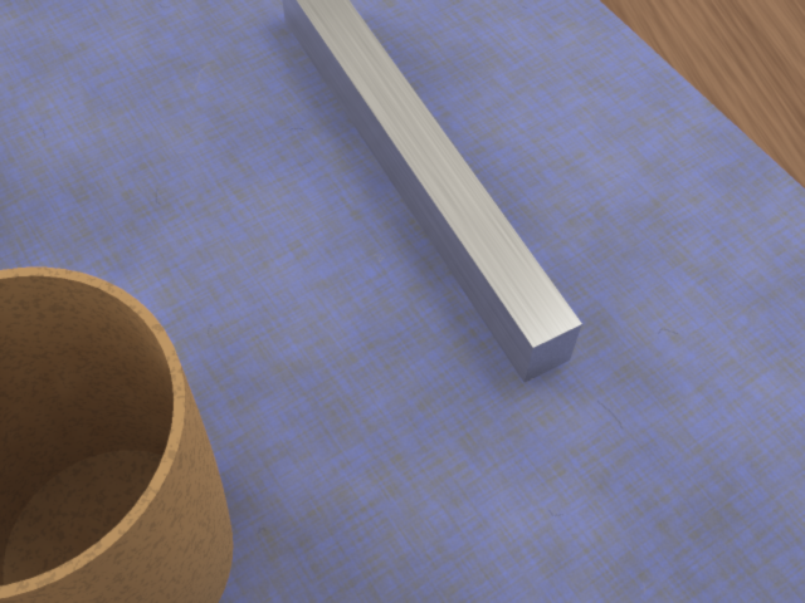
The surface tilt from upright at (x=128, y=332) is 0 degrees.
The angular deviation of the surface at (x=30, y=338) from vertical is 1 degree.
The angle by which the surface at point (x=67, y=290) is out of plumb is 0 degrees.
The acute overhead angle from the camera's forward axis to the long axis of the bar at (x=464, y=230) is 29 degrees.
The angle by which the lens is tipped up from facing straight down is 31 degrees.
